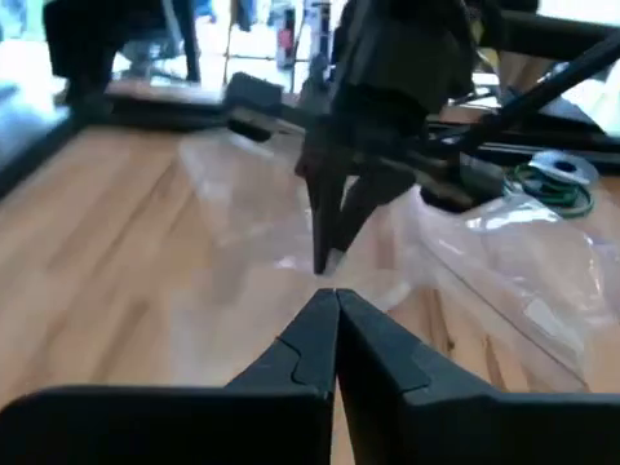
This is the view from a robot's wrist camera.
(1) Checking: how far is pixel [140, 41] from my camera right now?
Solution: Relative to the camera, pixel [140, 41] sits at a depth of 2.459 metres.
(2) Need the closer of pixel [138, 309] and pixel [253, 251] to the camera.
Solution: Comparing pixel [138, 309] with pixel [253, 251], the nearer to the camera is pixel [138, 309].
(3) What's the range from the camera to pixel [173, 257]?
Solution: From where the picture was taken, pixel [173, 257] is about 0.378 metres away.
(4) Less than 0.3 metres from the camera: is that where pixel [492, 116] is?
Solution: nope
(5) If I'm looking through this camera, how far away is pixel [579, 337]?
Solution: The distance from the camera to pixel [579, 337] is 0.331 metres.
